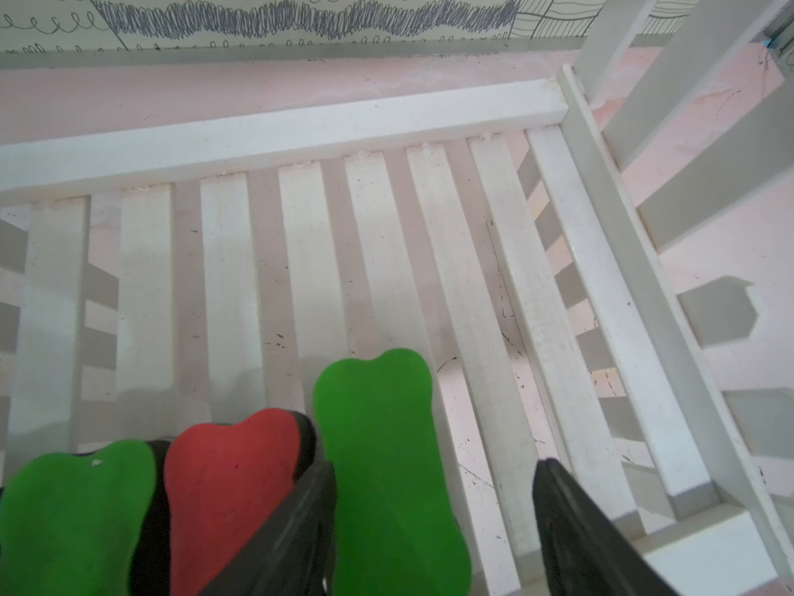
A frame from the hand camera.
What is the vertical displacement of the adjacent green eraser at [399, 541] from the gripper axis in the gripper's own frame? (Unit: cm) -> down: 1.3 centimetres
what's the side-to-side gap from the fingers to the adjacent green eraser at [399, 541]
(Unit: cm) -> left: 1.0 centimetres
